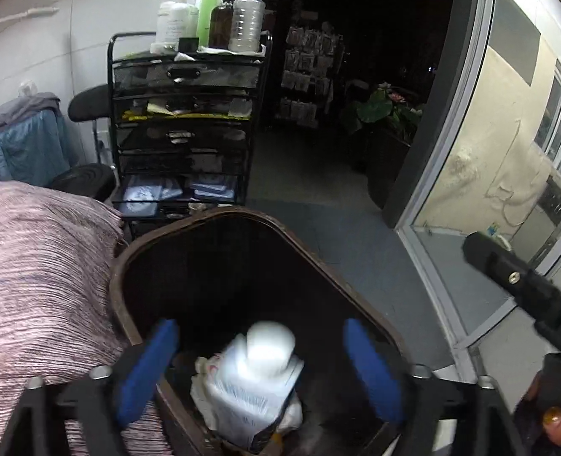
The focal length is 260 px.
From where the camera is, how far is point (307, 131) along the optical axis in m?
2.68

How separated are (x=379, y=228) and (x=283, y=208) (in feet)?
1.95

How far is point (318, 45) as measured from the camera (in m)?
2.09

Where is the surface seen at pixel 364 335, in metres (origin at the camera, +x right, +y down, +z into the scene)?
(0.036, 0.044, 0.097)

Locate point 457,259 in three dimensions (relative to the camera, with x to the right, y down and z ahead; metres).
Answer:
(1.110, 0.167, 1.330)

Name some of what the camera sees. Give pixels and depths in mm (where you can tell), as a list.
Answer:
- black wire cart [185, 137]
- brown bin [261, 229]: 319 mm
- white carton [256, 390]
- pink-striped cushion [16, 288]

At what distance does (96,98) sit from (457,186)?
1.78m

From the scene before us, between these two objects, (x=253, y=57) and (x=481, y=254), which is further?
(x=253, y=57)

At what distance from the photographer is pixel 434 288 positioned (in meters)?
1.15

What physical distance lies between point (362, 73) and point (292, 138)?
3.854 ft

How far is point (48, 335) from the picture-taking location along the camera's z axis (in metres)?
0.11

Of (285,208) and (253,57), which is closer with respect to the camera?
(253,57)

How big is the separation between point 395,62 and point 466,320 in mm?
2723

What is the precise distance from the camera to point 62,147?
29.13 inches

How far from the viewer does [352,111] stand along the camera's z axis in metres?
1.73

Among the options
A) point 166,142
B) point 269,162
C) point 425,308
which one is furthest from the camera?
point 269,162

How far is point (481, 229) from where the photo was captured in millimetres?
1535

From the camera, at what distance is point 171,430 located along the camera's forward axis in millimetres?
153
